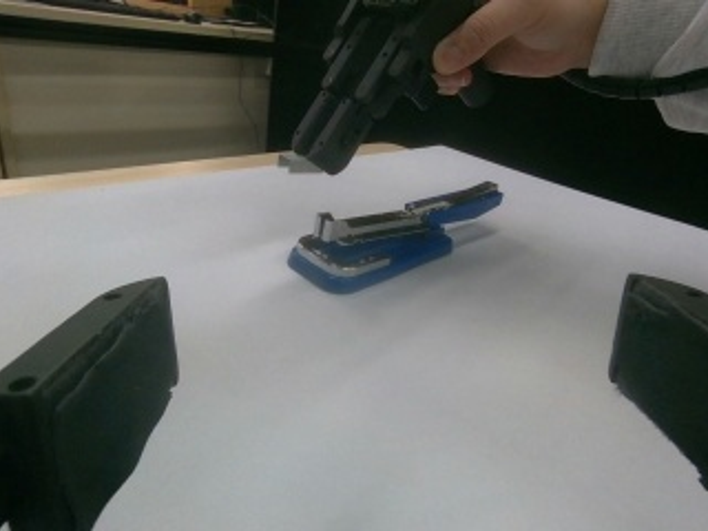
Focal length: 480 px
In camera coordinates, the surface at [251, 162] has a depth of 52 centimetres.
In camera coordinates, the surface at [330, 206] has a depth of 43 centimetres.
In camera coordinates, the surface at [505, 350] has a depth of 28 centimetres.
In camera coordinates, the surface at [217, 257] has a depth of 32 centimetres.
In camera coordinates, the surface at [680, 40] has a depth of 27 centimetres.
